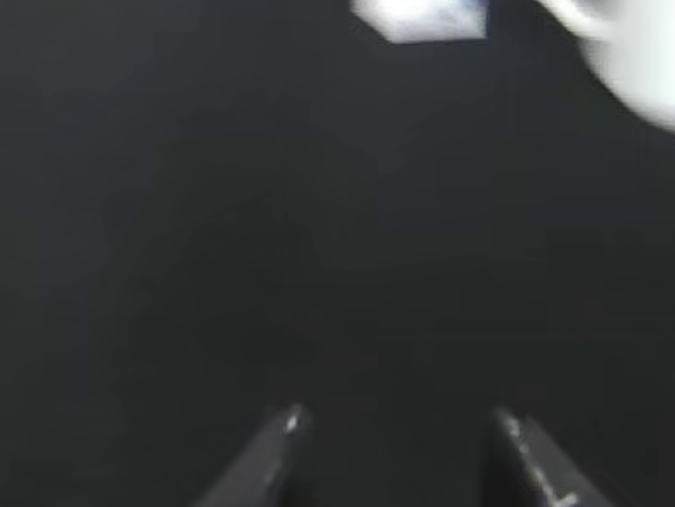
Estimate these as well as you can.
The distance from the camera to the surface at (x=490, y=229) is 15 in.
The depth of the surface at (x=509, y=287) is 14 in.
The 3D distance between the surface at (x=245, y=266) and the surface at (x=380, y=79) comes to 6 in.
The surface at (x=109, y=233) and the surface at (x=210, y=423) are 4 in apart.
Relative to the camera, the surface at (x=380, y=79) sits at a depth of 18 in.
